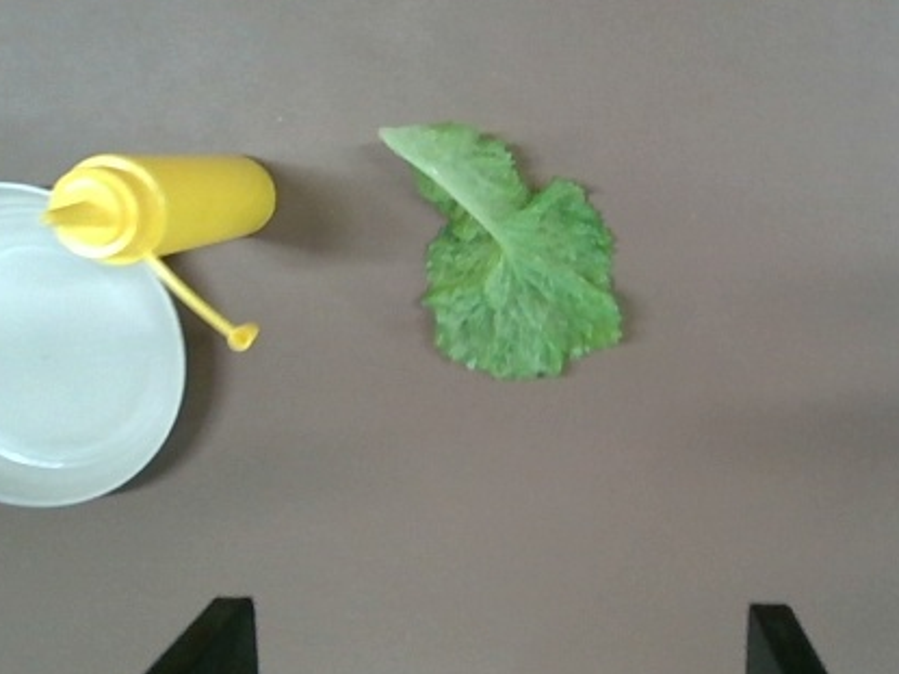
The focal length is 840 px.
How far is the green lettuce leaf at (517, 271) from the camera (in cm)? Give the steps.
Real span ≈ 14.5 cm
Opposite edges: (482, 134), (545, 376)
Apparent span = √((545 − 482)² + (376 − 134)²) = 250 px
Distance from the camera = focal length × real span ÷ apparent span = 840 × 14.5 ÷ 250 = 48.7 cm
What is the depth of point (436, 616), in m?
0.548
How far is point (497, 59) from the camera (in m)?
0.474
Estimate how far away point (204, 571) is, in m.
0.548
